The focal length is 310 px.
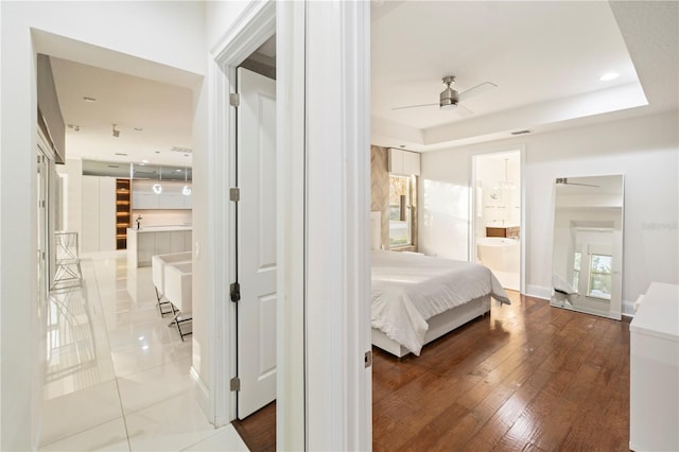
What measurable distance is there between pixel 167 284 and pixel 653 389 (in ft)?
13.1

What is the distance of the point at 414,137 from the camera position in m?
5.29

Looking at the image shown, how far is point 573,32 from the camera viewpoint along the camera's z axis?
96.7 inches

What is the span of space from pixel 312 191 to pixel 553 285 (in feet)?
15.1

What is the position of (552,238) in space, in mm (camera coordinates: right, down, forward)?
(3093, 177, 4512)

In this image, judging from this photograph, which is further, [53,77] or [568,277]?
[568,277]

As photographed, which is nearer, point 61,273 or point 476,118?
point 476,118

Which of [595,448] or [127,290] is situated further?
[127,290]

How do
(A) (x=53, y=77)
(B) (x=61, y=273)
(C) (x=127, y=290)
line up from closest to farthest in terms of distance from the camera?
1. (A) (x=53, y=77)
2. (C) (x=127, y=290)
3. (B) (x=61, y=273)

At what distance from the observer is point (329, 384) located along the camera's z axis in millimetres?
997

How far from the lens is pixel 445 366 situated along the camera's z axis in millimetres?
2689

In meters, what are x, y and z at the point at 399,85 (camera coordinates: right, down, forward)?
(0.68, -1.59, 3.52)

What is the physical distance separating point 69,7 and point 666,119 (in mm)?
5538

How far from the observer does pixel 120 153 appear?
738 cm

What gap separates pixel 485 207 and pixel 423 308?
490 cm

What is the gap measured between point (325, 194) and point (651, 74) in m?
3.08

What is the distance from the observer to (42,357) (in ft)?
9.16

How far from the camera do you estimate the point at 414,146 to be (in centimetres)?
563

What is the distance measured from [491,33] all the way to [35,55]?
2956 millimetres

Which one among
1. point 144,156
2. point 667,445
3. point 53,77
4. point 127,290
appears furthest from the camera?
point 144,156

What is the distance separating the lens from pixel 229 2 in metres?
1.65

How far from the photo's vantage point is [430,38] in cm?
255

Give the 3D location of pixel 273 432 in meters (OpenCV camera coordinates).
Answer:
(-0.40, 1.26, 1.89)
